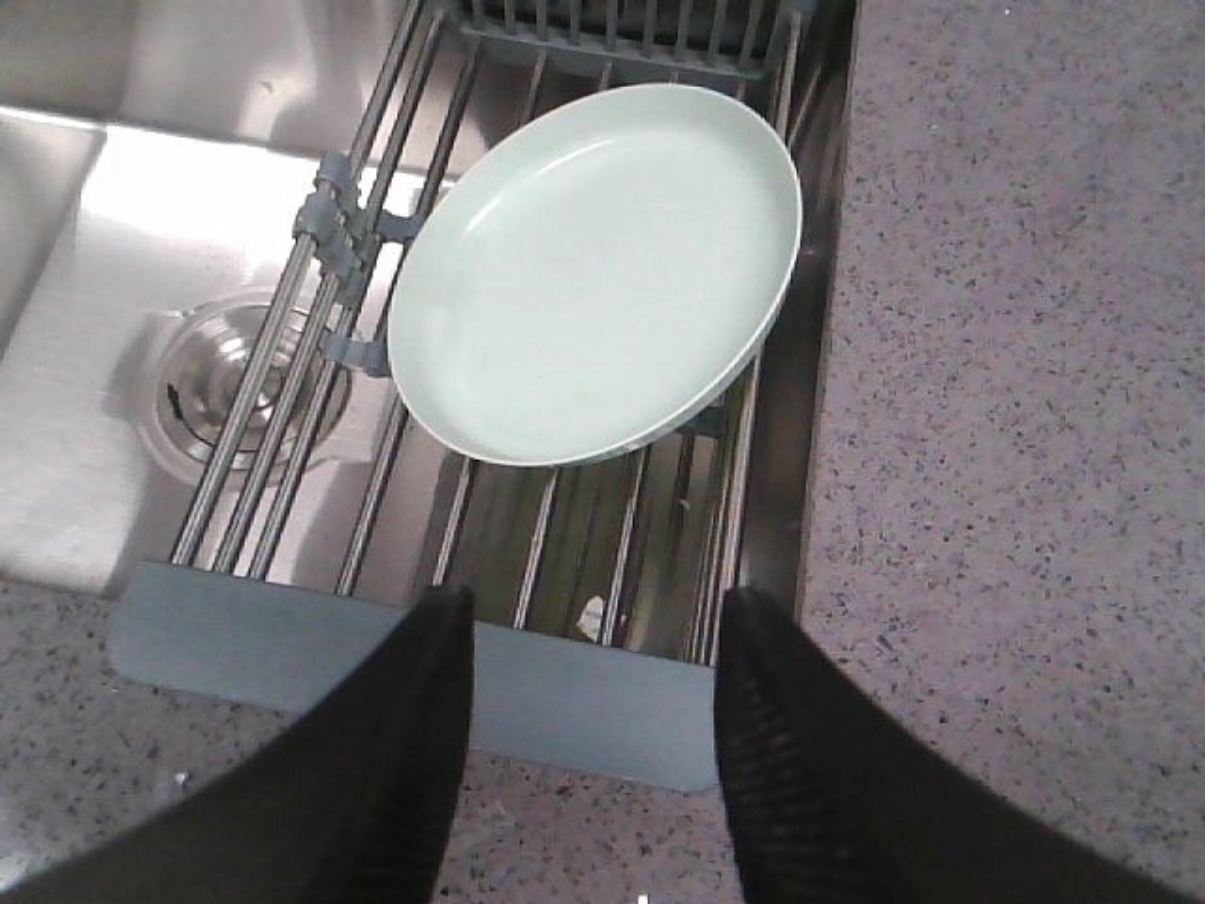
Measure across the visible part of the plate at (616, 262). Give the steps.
True size ≈ 18.1 cm
Edge pixels: (418, 422), (775, 136)
Apparent size = √((775 - 418)² + (422 - 136)²) = 457 px
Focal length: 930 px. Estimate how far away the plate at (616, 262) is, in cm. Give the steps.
Depth = focal length × true size / apparent size = 930 × 18.1 / 457 = 36.8 cm
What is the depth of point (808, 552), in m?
0.30
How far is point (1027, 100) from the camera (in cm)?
39.5
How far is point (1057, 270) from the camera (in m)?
0.35
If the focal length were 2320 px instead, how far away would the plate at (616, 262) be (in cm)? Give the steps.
Depth = focal length × true size / apparent size = 2320 × 18.1 / 457 = 91.9 cm
